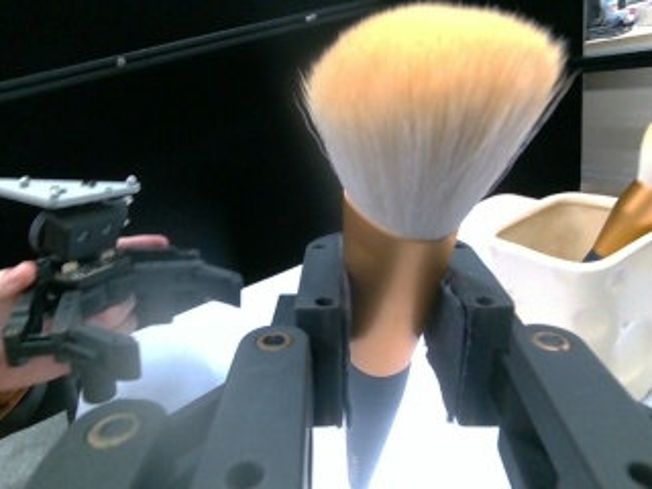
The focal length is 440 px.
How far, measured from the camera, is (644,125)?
1319mm

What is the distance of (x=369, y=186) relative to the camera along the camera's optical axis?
0.073 metres

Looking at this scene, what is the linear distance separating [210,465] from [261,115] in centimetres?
123.8

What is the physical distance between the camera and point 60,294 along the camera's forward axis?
28.5cm

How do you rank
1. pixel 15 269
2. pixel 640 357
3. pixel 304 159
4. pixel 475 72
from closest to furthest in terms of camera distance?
pixel 475 72, pixel 640 357, pixel 15 269, pixel 304 159

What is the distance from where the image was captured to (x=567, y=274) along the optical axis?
0.211m

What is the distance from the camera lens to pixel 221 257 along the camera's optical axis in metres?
1.282

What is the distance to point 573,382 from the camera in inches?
2.35

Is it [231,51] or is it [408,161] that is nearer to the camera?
[408,161]

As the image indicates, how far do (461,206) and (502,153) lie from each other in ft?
0.035

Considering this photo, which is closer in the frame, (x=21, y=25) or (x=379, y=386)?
(x=379, y=386)

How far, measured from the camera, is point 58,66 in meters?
1.045

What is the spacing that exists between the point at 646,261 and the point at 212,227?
1137mm

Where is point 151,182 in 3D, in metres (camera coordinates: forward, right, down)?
(1.173, -0.453, -0.162)

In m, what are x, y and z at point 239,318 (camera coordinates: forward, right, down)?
(0.481, -0.093, 0.080)

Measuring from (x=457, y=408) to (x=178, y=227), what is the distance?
3.989 feet

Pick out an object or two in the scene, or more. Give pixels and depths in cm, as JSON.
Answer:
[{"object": "makeup brush", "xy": [420, 174], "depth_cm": 6.9}, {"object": "cream cup", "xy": [606, 284], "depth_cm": 20.7}]

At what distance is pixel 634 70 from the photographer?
1275 mm
